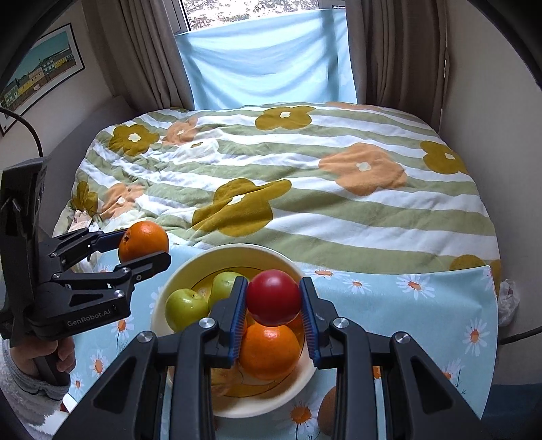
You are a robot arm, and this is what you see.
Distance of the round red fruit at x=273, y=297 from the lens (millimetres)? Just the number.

107

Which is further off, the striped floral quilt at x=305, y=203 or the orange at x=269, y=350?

striped floral quilt

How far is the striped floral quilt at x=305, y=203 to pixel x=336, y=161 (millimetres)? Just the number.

223

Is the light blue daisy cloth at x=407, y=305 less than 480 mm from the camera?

Yes

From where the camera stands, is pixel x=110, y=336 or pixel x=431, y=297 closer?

pixel x=431, y=297

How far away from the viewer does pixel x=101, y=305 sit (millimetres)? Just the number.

89

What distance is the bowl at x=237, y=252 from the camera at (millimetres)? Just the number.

254

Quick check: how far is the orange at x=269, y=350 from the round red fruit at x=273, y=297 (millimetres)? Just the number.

83

